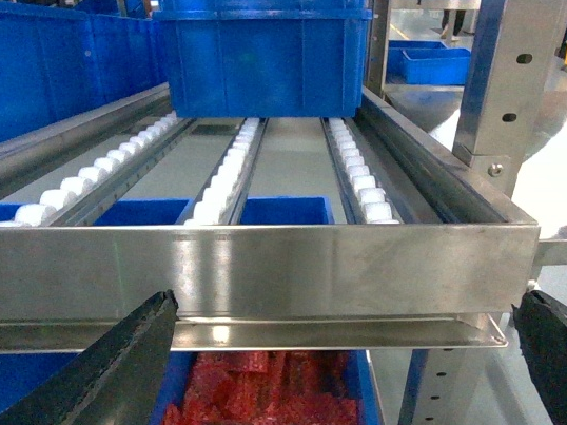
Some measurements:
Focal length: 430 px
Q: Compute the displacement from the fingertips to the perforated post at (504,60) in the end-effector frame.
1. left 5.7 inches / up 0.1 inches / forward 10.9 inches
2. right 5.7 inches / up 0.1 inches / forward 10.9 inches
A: 2.
